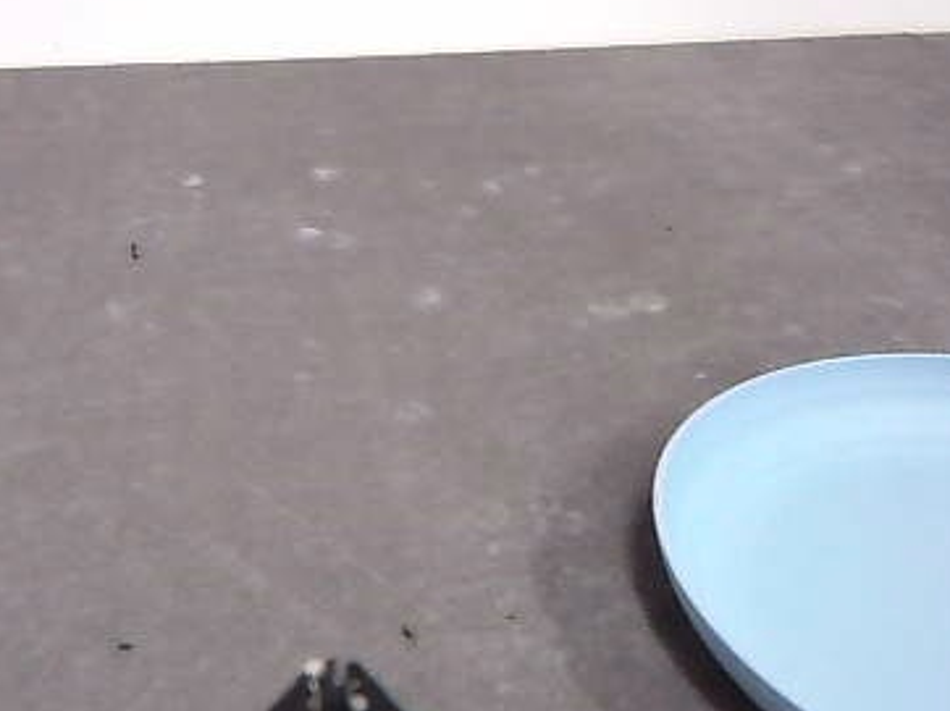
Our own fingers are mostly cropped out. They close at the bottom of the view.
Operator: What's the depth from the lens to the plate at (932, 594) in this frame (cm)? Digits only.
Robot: 31.8
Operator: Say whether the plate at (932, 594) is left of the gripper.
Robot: no
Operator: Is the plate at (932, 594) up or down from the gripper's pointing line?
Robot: down
